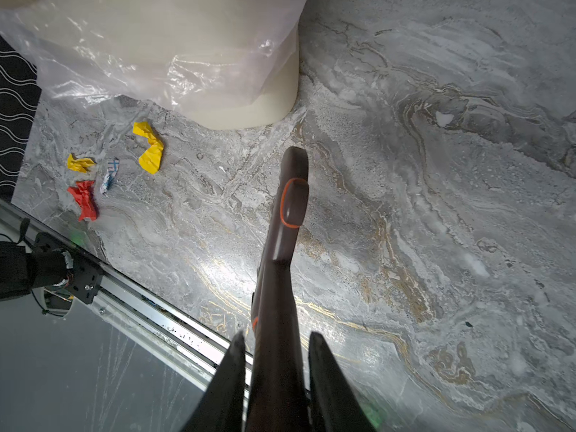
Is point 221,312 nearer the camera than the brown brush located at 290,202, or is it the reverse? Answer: the brown brush located at 290,202
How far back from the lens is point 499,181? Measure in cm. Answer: about 30.8 cm
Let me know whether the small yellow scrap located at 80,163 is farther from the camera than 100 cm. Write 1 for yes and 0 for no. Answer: 0
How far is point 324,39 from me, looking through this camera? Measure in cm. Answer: about 36.8 cm
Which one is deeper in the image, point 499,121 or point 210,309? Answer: point 210,309
